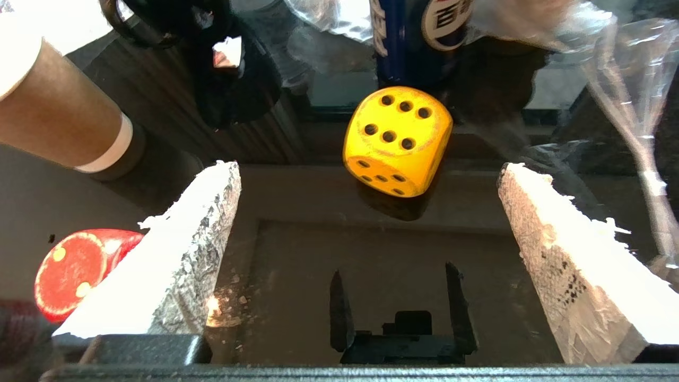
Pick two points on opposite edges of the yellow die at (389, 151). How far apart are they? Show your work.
True span ≈ 6.6 cm
Opposite edges: (374, 188), (417, 89)
Span in pixels = √((417 - 374)² + (188 - 89)²) = 108 px
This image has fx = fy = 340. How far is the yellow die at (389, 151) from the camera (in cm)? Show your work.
Depth = focal length · true span / span in pixels = 340 · 6.6 / 108 = 20.8 cm
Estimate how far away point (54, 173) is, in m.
0.29
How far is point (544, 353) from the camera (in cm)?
17.5
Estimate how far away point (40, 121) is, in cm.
22.1
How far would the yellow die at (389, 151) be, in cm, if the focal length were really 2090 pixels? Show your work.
Depth = focal length · true span / span in pixels = 2090 · 6.6 / 108 = 127.7 cm
